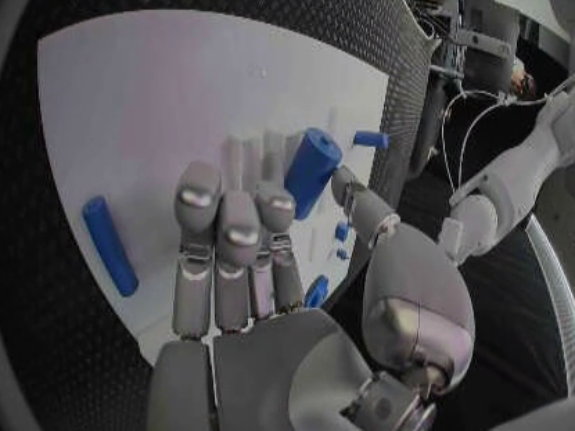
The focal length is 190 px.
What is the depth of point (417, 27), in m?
0.322
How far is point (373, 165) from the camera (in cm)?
34.9
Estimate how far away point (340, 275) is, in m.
0.429
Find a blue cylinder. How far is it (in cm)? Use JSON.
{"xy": [317, 155], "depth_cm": 14.6}
